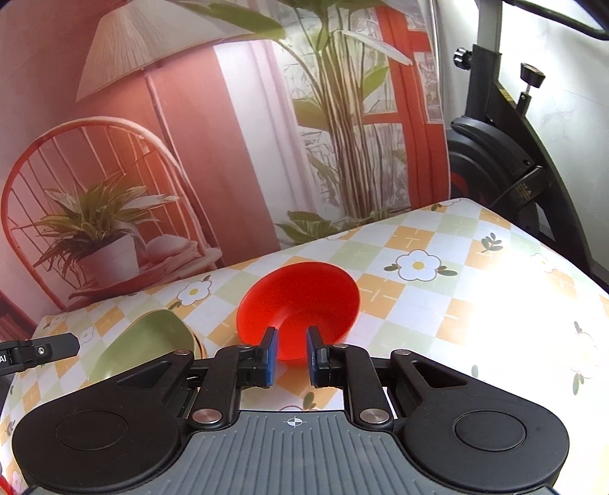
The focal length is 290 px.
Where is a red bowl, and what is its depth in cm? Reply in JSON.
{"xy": [299, 296], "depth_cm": 30.7}
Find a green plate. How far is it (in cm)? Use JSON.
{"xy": [157, 332], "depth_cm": 31.1}
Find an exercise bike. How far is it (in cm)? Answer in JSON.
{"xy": [502, 165], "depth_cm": 45.1}
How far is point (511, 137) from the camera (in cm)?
40.7
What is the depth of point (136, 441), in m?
0.043
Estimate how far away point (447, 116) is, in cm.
72.5
